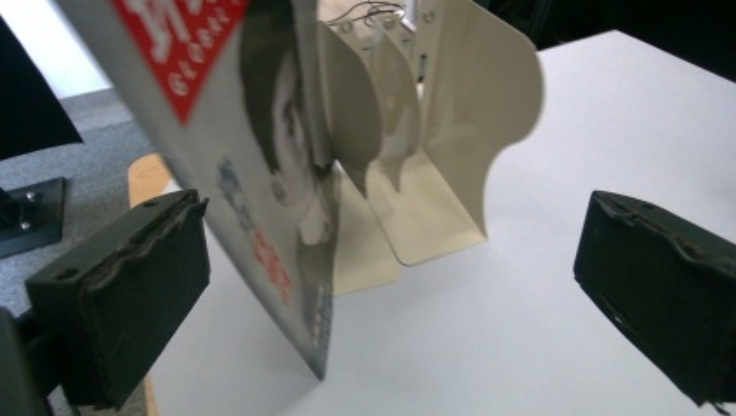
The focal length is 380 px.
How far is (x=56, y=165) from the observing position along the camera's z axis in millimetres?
1379

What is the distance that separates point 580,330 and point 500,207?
5.14 inches

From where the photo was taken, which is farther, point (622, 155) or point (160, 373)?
point (622, 155)

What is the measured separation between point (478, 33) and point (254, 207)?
21.8 cm

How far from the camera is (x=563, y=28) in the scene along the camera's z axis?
1.69m

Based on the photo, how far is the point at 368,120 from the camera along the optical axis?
10.93 inches

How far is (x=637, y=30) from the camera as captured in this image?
144.3 cm

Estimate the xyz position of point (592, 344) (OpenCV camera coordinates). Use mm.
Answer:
(169, 103, 282)

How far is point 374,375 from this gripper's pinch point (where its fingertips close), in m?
0.20

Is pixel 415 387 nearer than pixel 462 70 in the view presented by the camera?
Yes

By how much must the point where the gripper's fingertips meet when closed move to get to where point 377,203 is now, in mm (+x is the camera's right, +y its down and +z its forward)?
(-1, -7, 261)

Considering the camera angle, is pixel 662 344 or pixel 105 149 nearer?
pixel 662 344

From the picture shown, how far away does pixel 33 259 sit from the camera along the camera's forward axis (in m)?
1.10

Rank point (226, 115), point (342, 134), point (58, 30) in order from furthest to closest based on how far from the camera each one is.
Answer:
point (58, 30) → point (342, 134) → point (226, 115)

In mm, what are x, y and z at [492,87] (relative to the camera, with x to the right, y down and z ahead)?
(93, -91, 282)

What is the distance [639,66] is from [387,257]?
0.51 m

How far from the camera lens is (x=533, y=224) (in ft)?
1.17

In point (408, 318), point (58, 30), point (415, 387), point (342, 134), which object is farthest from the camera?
point (58, 30)

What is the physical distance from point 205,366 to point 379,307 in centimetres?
13.5

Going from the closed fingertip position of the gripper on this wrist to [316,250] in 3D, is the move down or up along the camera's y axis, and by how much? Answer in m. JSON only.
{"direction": "down", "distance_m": 0.029}

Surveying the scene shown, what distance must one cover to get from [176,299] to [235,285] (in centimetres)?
25.3

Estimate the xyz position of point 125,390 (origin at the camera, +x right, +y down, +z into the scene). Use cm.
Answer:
(-4.1, 3.1, 6.4)

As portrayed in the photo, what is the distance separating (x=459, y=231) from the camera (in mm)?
351

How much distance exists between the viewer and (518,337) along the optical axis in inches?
11.24

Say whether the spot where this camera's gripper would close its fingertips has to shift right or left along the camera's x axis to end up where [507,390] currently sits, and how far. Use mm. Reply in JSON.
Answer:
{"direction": "right", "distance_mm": 87}

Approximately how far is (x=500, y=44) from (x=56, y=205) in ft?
4.80

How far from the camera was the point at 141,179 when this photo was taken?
42.1 centimetres
